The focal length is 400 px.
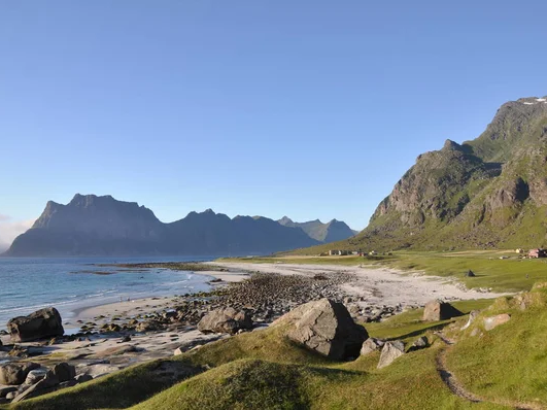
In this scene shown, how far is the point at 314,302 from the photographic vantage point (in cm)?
3703

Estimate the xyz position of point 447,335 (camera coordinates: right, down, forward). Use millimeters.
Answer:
(11819, 8878, 27453)

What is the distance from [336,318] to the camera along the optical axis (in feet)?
113

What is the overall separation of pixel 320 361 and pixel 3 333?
49738 millimetres

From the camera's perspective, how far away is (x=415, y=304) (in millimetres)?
70058

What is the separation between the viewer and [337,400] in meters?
18.9

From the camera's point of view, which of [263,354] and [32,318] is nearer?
[263,354]

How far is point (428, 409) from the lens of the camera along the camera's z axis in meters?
16.8

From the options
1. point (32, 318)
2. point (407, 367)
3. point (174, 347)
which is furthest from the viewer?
point (32, 318)

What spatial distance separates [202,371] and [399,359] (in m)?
14.8

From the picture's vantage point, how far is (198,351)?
110 ft

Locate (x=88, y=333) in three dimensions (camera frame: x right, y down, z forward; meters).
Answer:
(-25.84, 17.90, 55.11)

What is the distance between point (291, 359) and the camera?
32.5 metres

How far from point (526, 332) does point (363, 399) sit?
9.19 m

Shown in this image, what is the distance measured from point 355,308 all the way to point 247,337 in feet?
106

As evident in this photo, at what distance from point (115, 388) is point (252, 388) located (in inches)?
439

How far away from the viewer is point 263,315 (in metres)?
62.7

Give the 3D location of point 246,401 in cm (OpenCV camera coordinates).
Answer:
(-131, 957, 1944)

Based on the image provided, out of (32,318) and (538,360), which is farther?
(32,318)

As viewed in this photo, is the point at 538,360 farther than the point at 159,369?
No

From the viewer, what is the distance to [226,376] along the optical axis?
2136 centimetres

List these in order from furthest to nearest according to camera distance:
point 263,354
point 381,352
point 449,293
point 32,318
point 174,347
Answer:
point 449,293 → point 32,318 → point 174,347 → point 263,354 → point 381,352

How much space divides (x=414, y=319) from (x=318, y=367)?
2424 centimetres
